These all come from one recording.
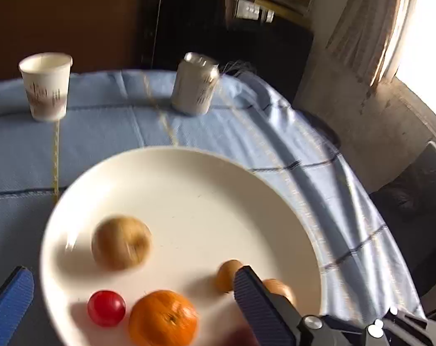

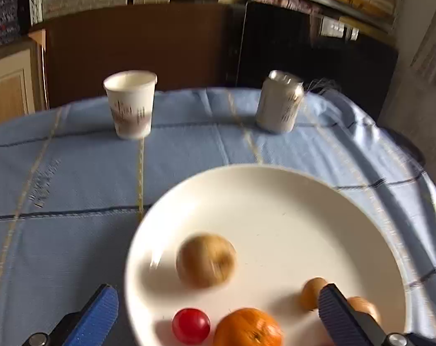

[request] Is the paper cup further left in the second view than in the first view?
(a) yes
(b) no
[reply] b
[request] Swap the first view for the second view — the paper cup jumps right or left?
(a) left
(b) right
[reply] b
